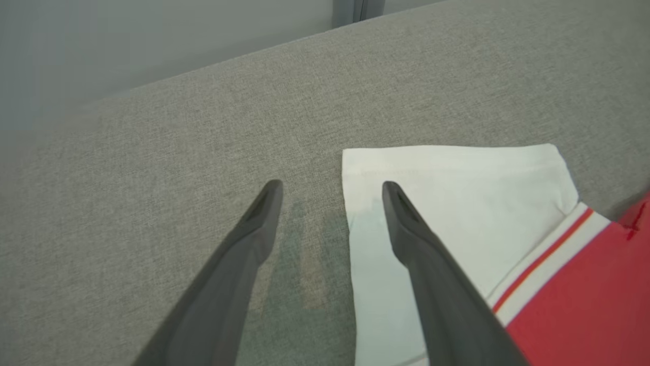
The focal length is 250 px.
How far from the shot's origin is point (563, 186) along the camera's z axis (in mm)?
154

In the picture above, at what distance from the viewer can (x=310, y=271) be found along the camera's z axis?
141 millimetres

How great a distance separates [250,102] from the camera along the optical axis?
0.181m

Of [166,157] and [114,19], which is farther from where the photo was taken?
[114,19]

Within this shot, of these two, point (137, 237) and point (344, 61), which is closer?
point (137, 237)

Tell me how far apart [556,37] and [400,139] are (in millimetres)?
177

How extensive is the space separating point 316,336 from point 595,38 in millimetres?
326

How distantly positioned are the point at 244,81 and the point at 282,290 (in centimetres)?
15.3

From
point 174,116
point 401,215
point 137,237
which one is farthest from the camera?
point 174,116

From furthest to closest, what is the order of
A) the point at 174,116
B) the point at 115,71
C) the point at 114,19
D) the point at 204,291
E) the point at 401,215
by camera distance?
the point at 115,71, the point at 114,19, the point at 174,116, the point at 401,215, the point at 204,291

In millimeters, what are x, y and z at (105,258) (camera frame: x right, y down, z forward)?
(-138, 53, 145)

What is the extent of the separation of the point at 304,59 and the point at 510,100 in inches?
6.19

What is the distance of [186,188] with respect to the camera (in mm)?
158

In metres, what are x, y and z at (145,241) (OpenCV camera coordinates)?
(-0.113, 0.042, 0.148)

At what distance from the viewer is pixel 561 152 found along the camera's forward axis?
0.531 feet

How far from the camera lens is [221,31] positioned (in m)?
0.439

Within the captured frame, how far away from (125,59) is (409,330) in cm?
58.1

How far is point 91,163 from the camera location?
167mm

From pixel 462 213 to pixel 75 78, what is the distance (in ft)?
2.089

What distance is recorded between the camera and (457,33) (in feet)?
0.665

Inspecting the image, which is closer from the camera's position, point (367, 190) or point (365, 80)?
point (367, 190)

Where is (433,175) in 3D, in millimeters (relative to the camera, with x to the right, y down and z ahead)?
(68, 1, 156)

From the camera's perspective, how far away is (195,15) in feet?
1.307
